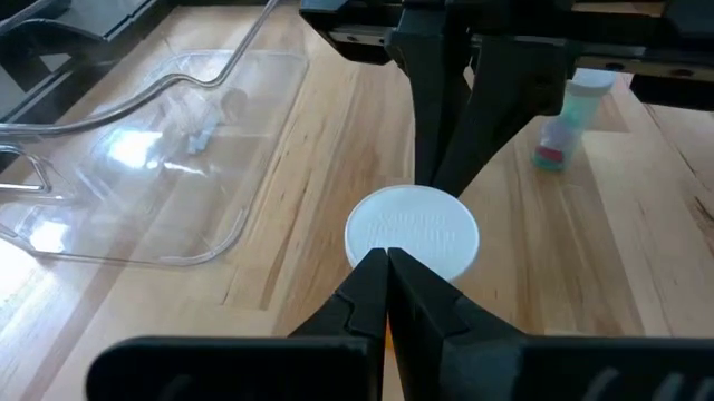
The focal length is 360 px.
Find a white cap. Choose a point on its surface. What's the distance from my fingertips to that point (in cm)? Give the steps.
Where the fingertips would meet: at (393, 266), depth: about 11.0 cm
White cap: at (409, 217), depth: about 12.1 cm
Forward = object depth - fingertip depth = 12.1 - 11.0 = 1.1 cm
Right of the fingertips: about 0.7 cm
Down from the fingertips: about -1.4 cm
Distance = sqrt(forward^2 + right^2 + down^2) = sqrt(1.1^2 + 0.7^2 + (-1.4)^2) = 1.9 cm
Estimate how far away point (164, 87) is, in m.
0.14
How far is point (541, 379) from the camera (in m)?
0.04
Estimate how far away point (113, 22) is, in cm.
35.6
